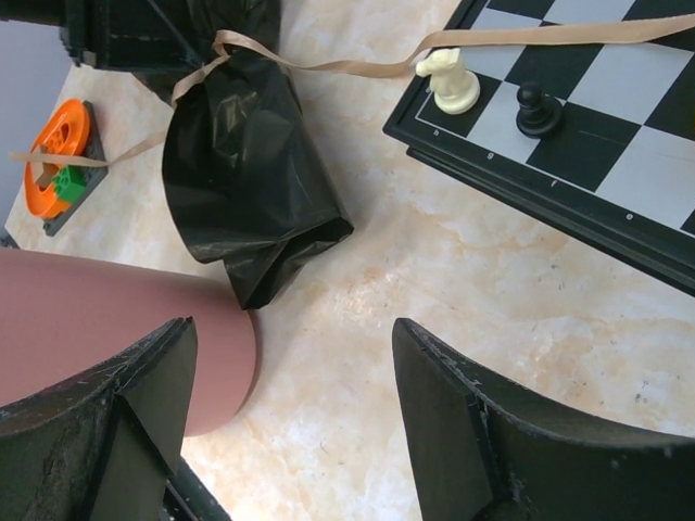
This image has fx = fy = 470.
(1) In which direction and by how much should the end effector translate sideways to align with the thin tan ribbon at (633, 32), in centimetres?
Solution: right 15.8 centimetres
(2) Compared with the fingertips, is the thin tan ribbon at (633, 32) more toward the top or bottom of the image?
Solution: top
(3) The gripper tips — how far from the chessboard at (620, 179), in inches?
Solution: 6.6 inches
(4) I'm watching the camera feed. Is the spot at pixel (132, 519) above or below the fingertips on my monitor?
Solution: below
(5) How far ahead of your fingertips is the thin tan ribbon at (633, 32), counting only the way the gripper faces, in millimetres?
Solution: 141 millimetres
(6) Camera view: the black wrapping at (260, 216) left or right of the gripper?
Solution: left
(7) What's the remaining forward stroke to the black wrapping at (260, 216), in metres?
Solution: 0.135 metres
